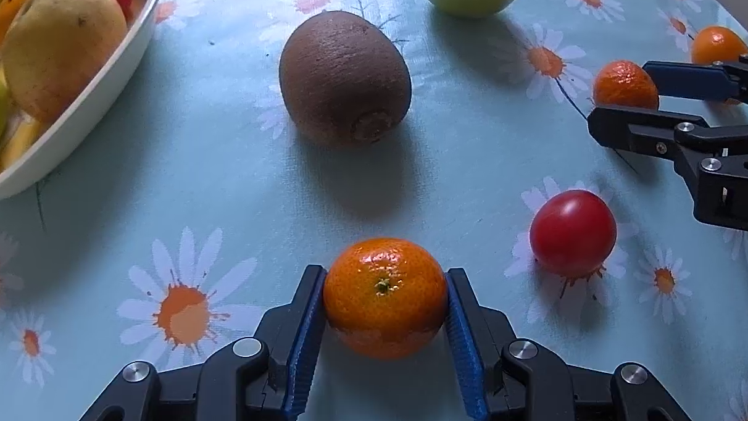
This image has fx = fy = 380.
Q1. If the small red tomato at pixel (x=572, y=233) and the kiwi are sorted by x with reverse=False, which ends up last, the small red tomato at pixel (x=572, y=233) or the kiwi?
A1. the small red tomato

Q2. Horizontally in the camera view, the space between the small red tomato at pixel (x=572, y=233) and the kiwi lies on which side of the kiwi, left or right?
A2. right

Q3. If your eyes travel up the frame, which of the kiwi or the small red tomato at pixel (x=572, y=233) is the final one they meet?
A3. the kiwi

